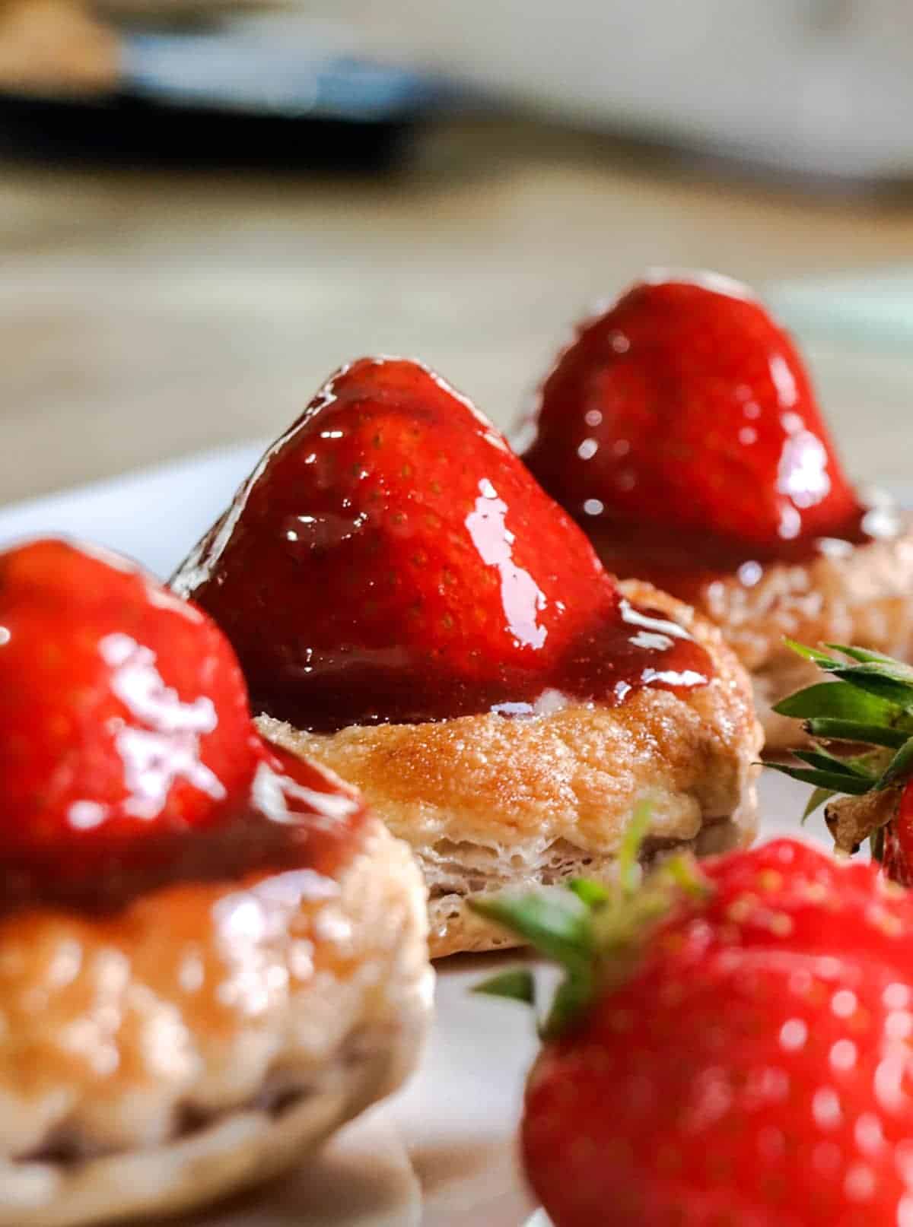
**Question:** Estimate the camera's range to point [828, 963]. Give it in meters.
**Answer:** 0.188 m

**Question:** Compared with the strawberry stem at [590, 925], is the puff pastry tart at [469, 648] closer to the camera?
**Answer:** no

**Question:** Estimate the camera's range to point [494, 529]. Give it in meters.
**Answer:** 0.242 m

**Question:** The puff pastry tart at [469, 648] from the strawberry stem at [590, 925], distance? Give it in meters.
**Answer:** 0.054 m

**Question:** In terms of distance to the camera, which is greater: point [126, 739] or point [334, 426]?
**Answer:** point [334, 426]

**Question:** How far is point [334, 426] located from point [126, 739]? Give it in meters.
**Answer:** 0.055 m

